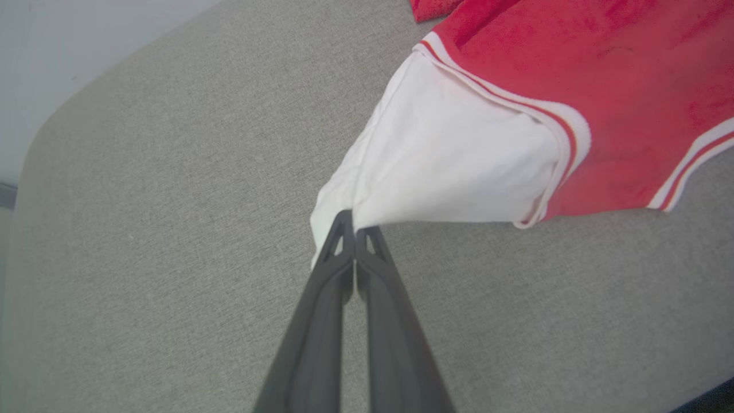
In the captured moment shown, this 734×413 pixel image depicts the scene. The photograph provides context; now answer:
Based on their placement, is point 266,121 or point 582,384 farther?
point 266,121

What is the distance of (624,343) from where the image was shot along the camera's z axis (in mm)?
151

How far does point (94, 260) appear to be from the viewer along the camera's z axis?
0.759 feet

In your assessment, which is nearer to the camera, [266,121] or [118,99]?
[266,121]

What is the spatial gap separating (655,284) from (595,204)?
58mm

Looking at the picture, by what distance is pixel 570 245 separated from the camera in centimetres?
16.5

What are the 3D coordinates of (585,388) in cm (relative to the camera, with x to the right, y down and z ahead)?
(12.5, 10.8, 15.0)

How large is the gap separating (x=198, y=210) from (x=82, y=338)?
5.61 inches

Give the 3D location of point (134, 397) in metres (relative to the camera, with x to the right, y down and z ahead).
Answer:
(-0.165, 0.142, 0.188)

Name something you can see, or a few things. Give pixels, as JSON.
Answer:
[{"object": "white sleeve", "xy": [448, 160]}]

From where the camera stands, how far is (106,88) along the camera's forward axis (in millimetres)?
321

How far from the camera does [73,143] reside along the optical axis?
0.979 feet

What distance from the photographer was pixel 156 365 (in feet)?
0.62

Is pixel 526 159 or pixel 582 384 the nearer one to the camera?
pixel 526 159

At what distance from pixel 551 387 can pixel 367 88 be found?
23.1cm

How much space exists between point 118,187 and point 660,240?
1.372 feet

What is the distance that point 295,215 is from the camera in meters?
0.20

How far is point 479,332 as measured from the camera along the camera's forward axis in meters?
0.16
